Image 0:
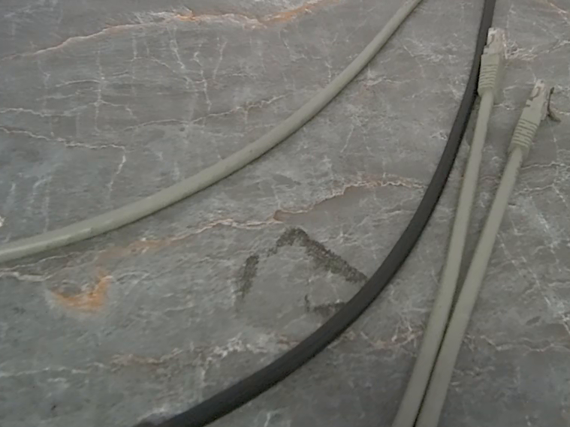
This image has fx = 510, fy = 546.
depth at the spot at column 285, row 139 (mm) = 222
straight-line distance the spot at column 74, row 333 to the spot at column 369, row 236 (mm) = 103
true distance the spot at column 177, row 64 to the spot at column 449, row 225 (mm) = 149
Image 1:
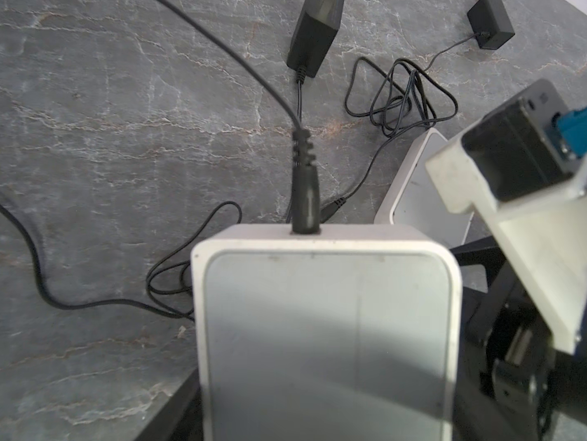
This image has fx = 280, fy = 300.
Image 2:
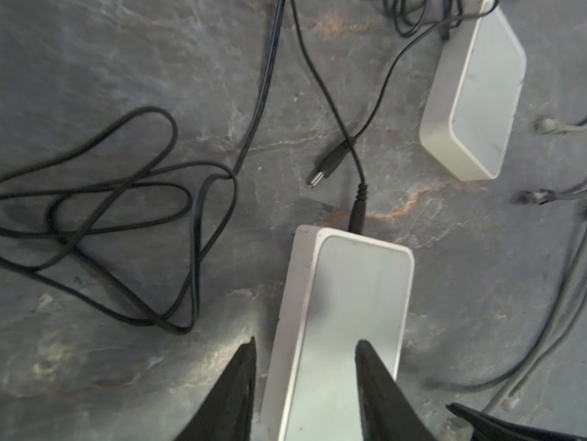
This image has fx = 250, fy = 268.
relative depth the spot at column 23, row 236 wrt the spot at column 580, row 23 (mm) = -211
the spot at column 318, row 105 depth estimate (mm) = 134
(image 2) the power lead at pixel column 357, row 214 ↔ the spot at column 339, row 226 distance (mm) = 13
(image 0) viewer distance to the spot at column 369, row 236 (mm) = 194
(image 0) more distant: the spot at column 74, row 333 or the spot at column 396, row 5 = spot at column 396, row 5
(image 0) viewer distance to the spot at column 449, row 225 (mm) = 194
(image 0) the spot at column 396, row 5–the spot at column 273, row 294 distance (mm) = 176
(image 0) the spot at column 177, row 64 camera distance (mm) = 254
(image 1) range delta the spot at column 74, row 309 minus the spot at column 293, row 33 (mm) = -83
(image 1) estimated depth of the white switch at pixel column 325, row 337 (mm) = 74
